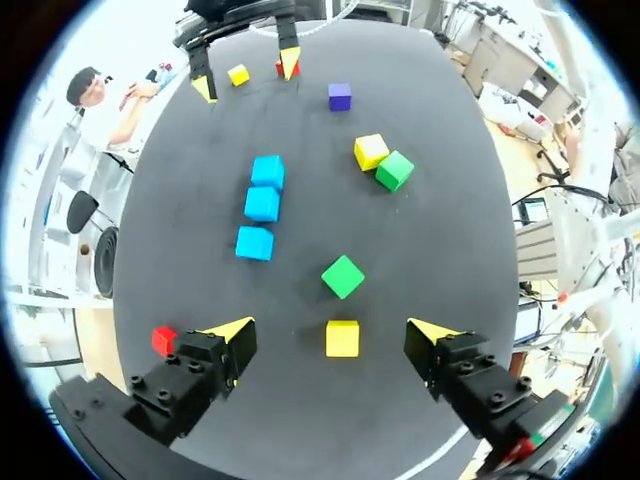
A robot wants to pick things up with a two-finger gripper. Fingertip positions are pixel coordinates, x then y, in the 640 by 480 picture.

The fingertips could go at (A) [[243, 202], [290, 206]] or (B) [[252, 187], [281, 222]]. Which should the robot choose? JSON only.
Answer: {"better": "A", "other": "blocked"}

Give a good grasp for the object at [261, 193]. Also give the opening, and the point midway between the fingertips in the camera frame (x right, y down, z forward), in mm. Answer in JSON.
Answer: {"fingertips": [[239, 210], [295, 206]], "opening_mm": 70, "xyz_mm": [-74, -42, 233]}

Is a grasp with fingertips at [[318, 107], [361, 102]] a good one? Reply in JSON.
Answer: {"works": true}

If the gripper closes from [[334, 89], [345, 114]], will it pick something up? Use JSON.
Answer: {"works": true}

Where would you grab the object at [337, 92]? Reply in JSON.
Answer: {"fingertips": [[322, 101], [356, 101]]}

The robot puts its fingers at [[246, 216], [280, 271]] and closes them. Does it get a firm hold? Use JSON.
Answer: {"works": false, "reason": "blocked"}

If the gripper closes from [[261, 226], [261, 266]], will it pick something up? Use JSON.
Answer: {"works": true}

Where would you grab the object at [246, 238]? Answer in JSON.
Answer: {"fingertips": [[231, 230], [288, 266]]}

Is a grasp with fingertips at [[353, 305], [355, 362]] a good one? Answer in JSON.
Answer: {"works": true}

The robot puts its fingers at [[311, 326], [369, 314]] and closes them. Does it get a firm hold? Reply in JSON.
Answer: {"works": true}

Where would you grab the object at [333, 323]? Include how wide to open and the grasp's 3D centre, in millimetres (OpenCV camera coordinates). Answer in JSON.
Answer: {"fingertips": [[317, 334], [366, 334]], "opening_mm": 51, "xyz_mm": [13, 94, 204]}

